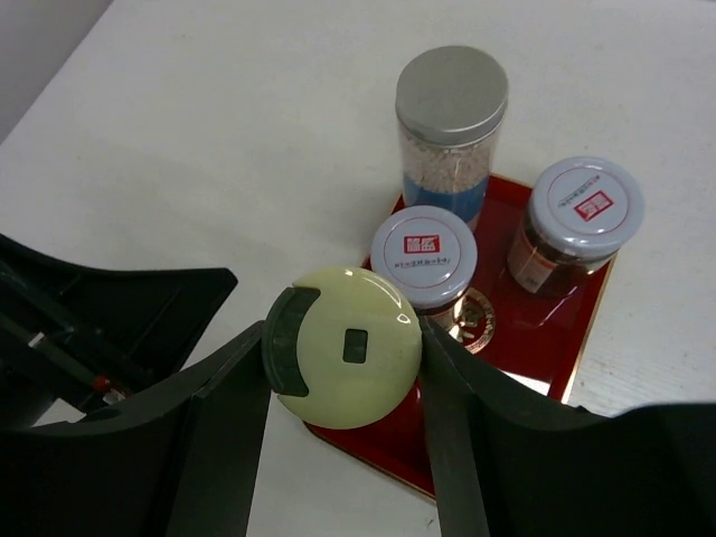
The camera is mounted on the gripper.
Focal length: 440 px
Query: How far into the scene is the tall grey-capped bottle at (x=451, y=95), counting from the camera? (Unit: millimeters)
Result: 223 mm
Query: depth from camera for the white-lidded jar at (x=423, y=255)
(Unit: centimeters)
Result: 25.3 cm
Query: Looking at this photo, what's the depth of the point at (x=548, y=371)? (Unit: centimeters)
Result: 31.2 cm
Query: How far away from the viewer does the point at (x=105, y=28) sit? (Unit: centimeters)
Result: 51.6 cm
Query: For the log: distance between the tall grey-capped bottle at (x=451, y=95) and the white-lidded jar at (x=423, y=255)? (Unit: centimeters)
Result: 8.6 cm
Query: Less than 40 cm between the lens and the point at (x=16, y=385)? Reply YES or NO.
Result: YES
